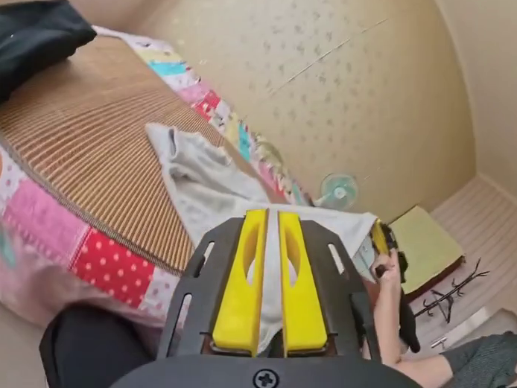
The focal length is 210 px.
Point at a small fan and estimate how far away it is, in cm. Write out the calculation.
Pixel: (340, 193)
Opposite edges: (321, 189), (358, 195)
Apparent size = sqrt((358 - 321)^2 + (195 - 189)^2) = 37 px
True size: about 38.0 cm
Distance from the camera = focal length * true size / apparent size = 210 * 38.0 / 37 = 215.7 cm
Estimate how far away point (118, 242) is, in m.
0.27
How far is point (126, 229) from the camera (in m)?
0.29
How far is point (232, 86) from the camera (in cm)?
160.6
